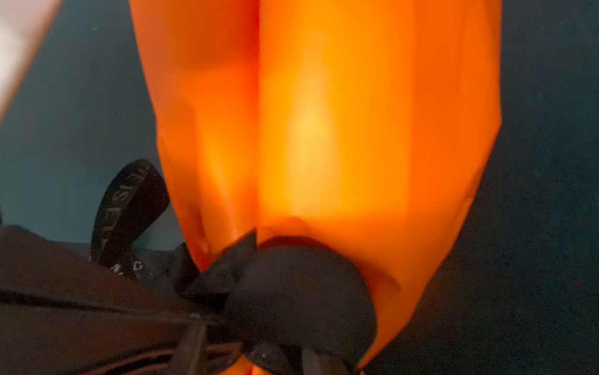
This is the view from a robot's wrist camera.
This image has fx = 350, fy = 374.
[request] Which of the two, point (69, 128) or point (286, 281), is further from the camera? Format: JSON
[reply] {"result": "point (69, 128)"}
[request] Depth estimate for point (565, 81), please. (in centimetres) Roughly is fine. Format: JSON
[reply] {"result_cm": 15}
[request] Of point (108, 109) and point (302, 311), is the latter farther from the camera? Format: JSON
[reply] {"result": false}
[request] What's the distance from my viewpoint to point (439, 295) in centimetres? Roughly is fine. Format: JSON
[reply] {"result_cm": 16}
